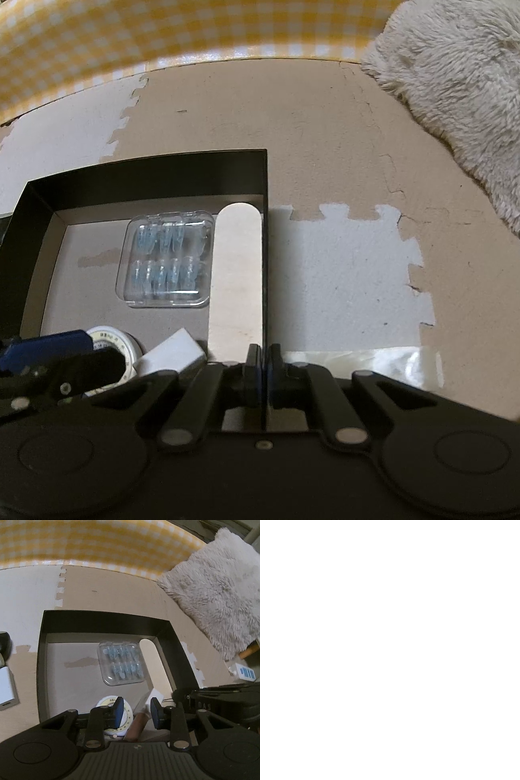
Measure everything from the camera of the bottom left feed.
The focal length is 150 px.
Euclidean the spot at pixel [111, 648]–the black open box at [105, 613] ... 2 inches.
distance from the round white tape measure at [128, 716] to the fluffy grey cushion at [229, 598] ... 16 inches.
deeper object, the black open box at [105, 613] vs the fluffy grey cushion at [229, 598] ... The fluffy grey cushion.
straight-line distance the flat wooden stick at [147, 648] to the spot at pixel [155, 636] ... 1 inch.
